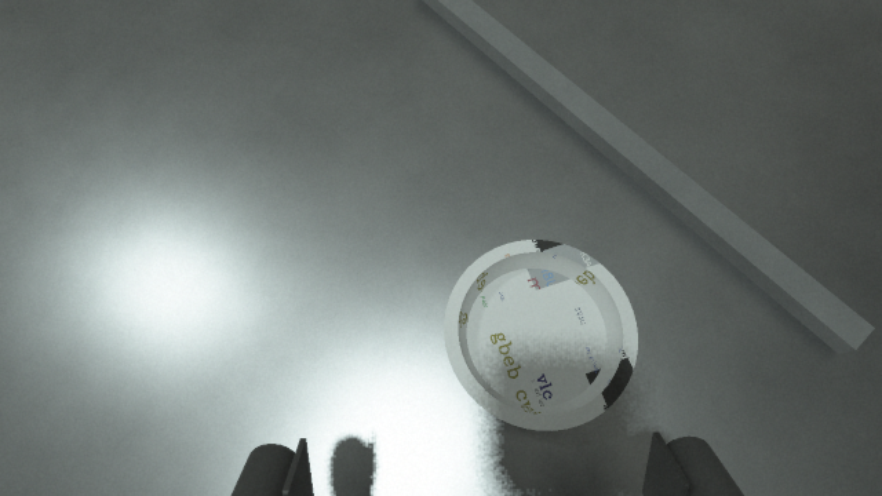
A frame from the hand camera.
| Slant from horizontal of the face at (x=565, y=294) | 0 deg |
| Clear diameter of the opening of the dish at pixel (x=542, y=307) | 5.7 cm |
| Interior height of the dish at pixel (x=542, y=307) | 0.9 cm |
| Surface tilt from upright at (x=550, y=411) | 25 deg |
